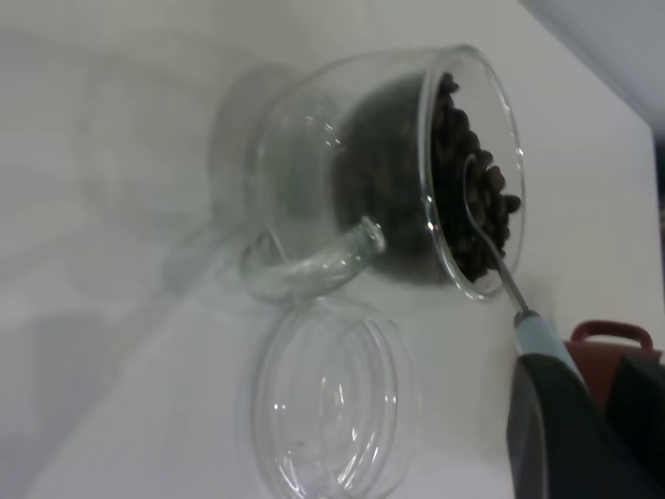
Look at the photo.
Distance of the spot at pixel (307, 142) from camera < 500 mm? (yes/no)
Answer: Yes
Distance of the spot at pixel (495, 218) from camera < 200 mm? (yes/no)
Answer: No
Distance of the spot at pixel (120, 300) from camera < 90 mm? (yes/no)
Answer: No
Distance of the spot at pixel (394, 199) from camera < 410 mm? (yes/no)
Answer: Yes
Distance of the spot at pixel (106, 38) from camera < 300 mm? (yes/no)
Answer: Yes
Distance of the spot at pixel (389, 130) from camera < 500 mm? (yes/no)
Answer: Yes
